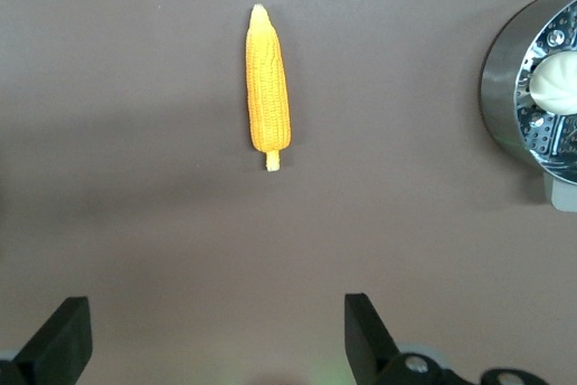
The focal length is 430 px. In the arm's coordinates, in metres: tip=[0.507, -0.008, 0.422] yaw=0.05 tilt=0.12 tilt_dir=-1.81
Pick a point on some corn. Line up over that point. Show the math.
Corn: pixel (267, 85)
Where the gripper would land: (246, 114)
Error right in the picture ≈ 0.027 m
Error up in the picture ≈ 0.042 m
Picture right, in the arm's axes = (cos(yaw), sin(yaw)) = (cos(0.05), sin(0.05)) = (0.999, 0.050)
Picture up, in the arm's axes = (-sin(yaw), cos(yaw)) = (-0.050, 0.999)
Move = error right * picture right + error up * picture up = 0.027 * (0.999, 0.050) + 0.042 * (-0.050, 0.999) = (0.025, 0.043) m
New position = tip + move = (0.507, -0.008) + (0.025, 0.043) = (0.532, 0.035) m
Length of the move = sqrt(0.025^2 + 0.043^2) = 0.050 m
Lined up to begin with (within 0.02 m)? 0.050 >= 0.02, so no
